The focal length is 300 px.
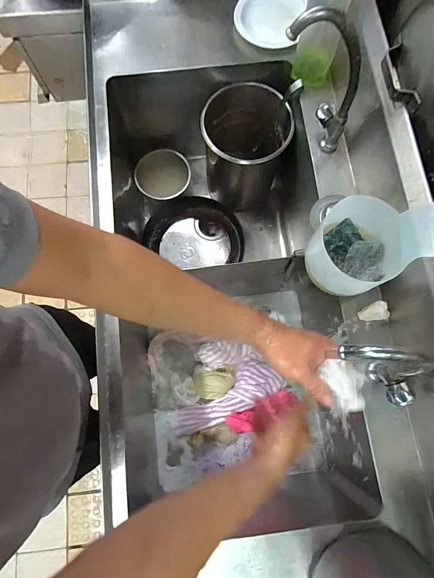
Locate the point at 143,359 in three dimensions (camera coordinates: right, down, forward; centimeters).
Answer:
(-21.4, 21.0, 85.0)

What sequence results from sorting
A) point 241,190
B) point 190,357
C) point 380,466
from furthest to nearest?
1. point 241,190
2. point 190,357
3. point 380,466

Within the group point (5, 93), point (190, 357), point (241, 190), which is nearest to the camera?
point (190, 357)

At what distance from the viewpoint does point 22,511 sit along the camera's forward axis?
0.278m

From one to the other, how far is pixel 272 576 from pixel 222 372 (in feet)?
1.468

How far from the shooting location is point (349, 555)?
0.455m

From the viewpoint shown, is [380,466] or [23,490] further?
[380,466]

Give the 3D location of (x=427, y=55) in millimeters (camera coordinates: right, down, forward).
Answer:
(328, -361, 507)

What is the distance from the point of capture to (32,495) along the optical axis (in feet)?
0.980

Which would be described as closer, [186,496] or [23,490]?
[23,490]

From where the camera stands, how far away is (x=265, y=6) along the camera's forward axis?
0.816 m

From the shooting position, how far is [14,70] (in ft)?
6.493

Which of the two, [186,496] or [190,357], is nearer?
[186,496]

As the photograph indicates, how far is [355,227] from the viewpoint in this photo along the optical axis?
0.611 m

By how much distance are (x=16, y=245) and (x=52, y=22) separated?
103.8cm

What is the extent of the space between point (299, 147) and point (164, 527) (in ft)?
2.894

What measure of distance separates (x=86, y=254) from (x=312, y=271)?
0.430 metres

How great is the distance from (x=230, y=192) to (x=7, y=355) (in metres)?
0.862

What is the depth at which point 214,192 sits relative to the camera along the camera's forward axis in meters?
1.042

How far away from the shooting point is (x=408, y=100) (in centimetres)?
53.5

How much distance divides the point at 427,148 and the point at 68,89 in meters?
1.117

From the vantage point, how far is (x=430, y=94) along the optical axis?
511 mm

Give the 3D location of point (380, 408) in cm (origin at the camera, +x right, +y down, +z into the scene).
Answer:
(32.4, 24.0, 57.9)
